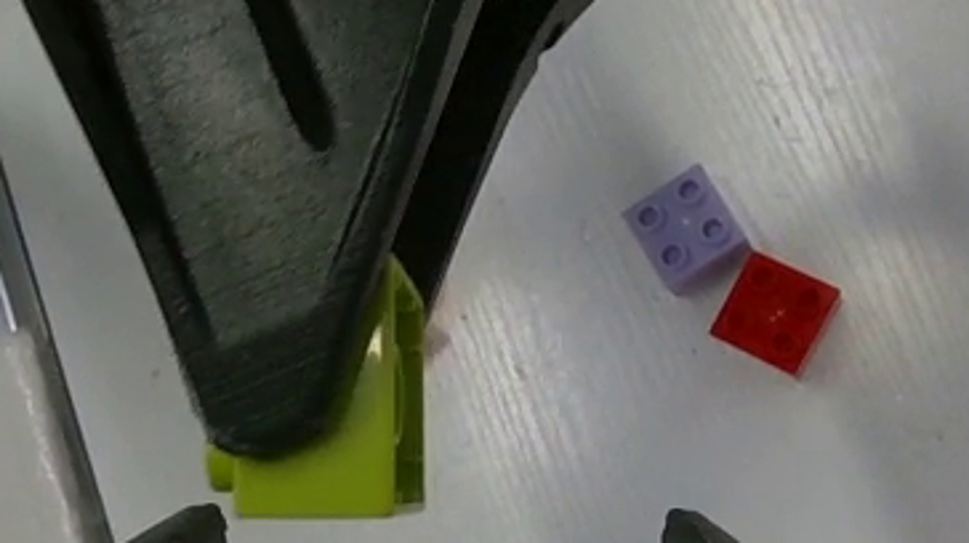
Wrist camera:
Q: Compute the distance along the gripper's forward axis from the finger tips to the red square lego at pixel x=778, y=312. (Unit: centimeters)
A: approximately 15.9 centimeters
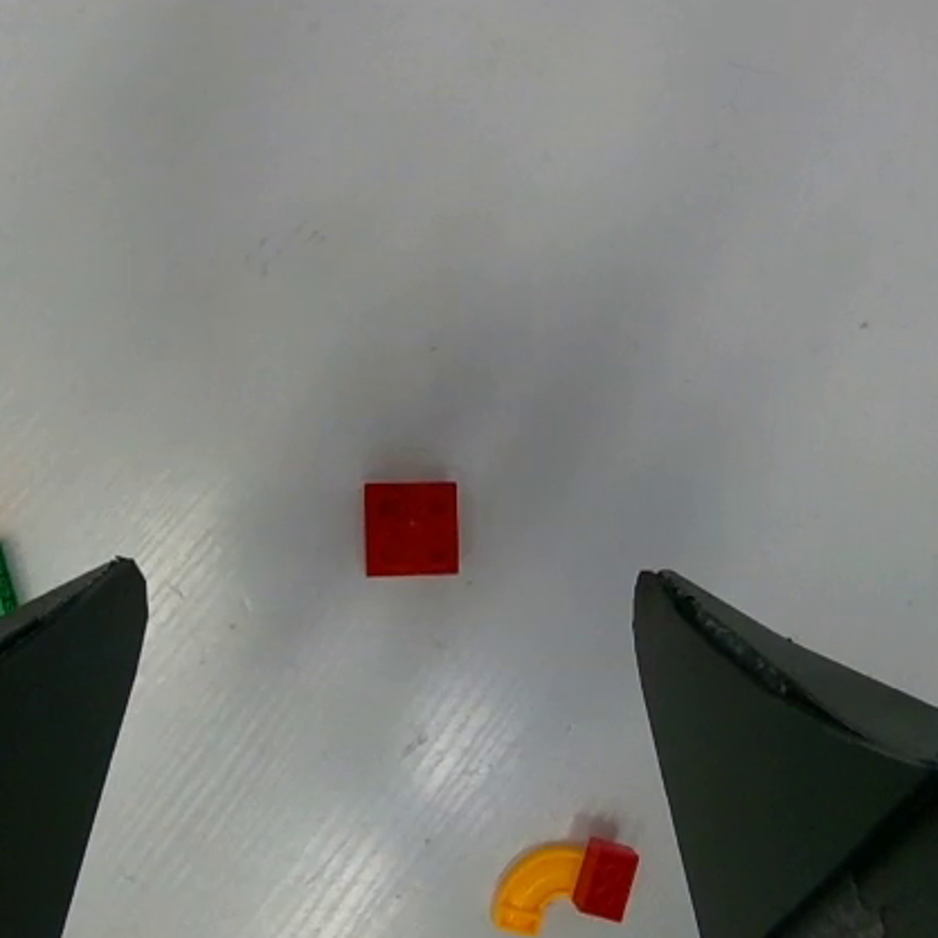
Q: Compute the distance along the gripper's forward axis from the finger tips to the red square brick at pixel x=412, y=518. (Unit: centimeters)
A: approximately 9.7 centimeters
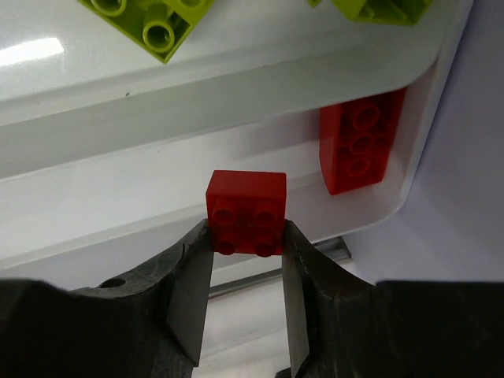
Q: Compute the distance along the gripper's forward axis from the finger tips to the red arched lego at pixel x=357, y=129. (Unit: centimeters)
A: approximately 3.6 centimeters
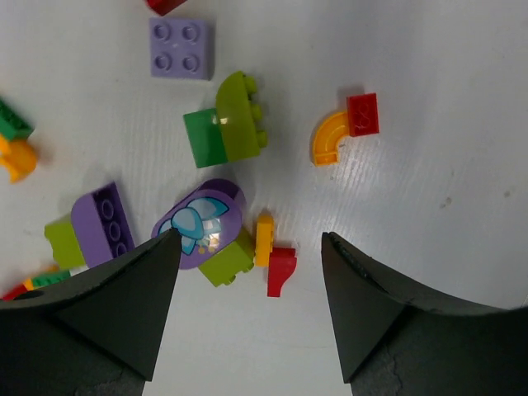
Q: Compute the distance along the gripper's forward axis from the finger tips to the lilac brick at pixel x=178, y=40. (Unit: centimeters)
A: approximately 10.3 centimeters
